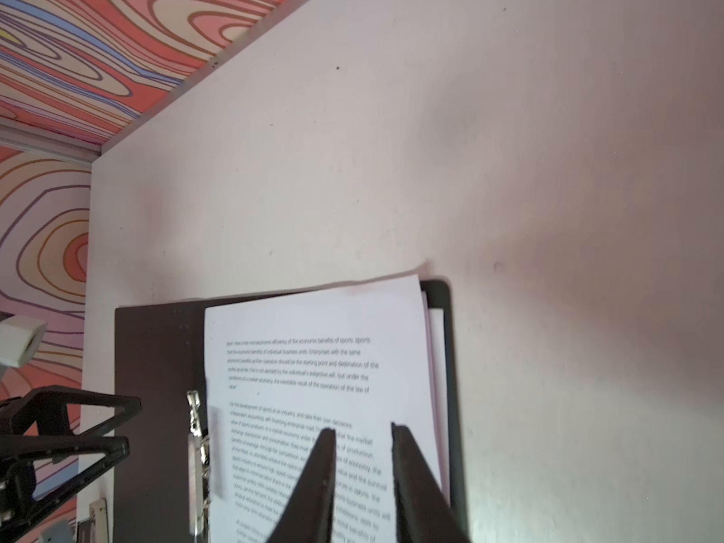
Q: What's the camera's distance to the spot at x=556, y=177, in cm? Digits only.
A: 12.3
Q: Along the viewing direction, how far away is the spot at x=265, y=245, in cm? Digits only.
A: 23.4
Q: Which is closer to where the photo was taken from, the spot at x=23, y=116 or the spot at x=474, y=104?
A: spot at x=474, y=104
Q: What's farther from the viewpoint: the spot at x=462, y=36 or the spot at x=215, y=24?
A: spot at x=215, y=24
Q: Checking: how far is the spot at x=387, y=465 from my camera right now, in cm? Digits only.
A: 16.2
